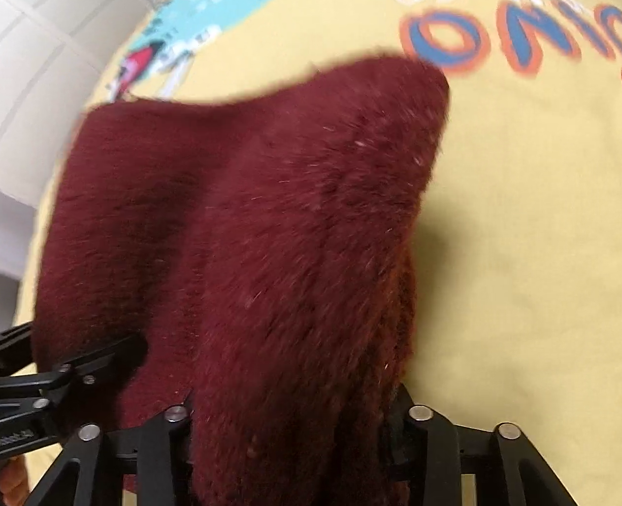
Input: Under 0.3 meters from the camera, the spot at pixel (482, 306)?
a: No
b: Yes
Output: b
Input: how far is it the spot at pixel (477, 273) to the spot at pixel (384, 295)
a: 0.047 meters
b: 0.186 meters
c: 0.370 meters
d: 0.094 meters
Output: d
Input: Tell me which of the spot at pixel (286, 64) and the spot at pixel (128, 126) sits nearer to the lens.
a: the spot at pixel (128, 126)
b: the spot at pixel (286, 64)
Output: a
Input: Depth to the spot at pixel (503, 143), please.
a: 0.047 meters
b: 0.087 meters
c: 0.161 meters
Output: c
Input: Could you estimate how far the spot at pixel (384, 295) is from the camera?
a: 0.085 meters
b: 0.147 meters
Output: a
